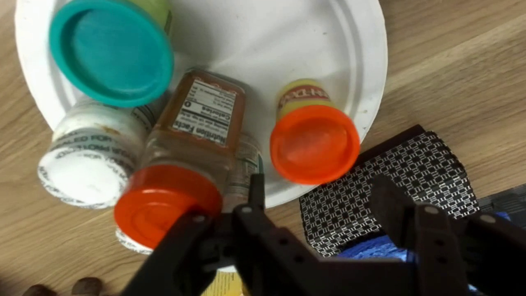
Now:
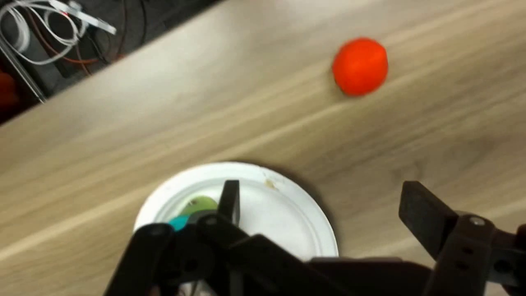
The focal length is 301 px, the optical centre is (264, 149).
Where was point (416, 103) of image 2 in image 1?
out of view
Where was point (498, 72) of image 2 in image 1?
out of view
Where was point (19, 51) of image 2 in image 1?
out of view
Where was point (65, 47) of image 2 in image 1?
out of view
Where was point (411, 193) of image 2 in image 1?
on the gripper
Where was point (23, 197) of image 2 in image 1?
out of view
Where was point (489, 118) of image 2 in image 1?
out of view
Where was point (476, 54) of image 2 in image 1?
out of view
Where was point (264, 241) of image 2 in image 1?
on the gripper
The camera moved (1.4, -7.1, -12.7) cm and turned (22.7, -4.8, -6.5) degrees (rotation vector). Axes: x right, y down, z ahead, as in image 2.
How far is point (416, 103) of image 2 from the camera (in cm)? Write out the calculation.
In image 1: out of view, so can't triangulate
Depth by eye: about 27.7 cm
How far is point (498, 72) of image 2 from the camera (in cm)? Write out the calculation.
In image 1: out of view, so can't triangulate
Depth by eye: about 26.3 cm
